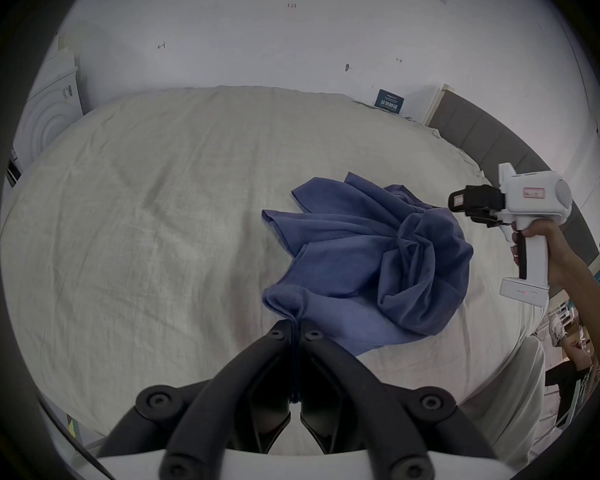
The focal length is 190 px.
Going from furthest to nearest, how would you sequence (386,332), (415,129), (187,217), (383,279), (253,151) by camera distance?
(415,129) > (253,151) > (187,217) > (383,279) > (386,332)

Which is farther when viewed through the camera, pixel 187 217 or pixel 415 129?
pixel 415 129

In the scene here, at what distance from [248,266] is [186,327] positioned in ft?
0.303

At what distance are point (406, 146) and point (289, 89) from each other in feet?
1.959

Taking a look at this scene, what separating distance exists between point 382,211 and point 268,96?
2.080 feet

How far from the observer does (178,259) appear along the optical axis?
190 mm

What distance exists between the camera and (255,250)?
0.219m

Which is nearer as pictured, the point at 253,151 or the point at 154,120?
the point at 253,151

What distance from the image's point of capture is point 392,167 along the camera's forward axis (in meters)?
0.403

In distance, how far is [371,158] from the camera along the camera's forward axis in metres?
0.403

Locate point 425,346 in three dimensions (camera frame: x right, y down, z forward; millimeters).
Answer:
(158, 133, 187)

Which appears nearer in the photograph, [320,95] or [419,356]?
[419,356]

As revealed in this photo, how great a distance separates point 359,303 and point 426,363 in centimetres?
13.2

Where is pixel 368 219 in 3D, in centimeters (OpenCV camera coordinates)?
(8.8, -2.6, 24.2)

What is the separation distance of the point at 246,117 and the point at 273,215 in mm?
356

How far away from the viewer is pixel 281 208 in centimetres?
26.3

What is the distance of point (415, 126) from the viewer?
76.3 cm

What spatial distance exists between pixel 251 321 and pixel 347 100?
3.357ft

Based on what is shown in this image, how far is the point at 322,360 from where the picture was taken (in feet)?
0.235

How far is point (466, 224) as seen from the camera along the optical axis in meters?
0.358

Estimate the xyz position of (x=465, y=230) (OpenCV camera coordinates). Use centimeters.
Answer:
(38.4, -2.1, 34.5)

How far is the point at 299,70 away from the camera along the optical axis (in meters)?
0.728

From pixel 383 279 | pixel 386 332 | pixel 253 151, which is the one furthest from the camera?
pixel 253 151
